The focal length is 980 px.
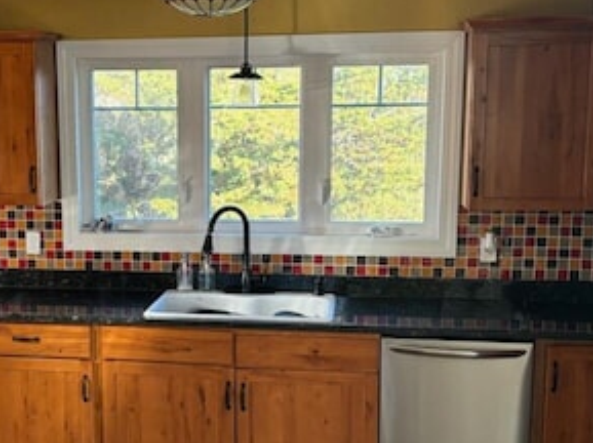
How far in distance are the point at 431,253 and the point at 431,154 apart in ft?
1.42

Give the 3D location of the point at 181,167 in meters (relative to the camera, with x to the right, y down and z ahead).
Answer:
(-0.53, -0.25, 4.50)

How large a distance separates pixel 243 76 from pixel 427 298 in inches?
50.6

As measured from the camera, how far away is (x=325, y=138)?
4458mm

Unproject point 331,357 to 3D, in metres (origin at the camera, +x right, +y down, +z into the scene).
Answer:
(0.13, 0.54, 3.95)

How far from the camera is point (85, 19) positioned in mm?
4418

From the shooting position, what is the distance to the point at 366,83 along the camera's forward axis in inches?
174

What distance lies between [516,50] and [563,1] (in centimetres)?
37

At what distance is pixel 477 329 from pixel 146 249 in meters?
1.55

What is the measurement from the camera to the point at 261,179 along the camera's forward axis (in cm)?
451

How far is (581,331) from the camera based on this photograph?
389cm

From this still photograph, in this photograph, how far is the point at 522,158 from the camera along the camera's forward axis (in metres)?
4.15

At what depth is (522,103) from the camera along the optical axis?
4110 millimetres

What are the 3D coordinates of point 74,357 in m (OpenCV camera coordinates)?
(-0.93, 0.57, 4.03)

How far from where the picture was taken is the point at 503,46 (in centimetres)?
409

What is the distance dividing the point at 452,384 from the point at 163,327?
1168 millimetres

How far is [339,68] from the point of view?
4.42m

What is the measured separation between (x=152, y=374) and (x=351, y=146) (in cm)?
135
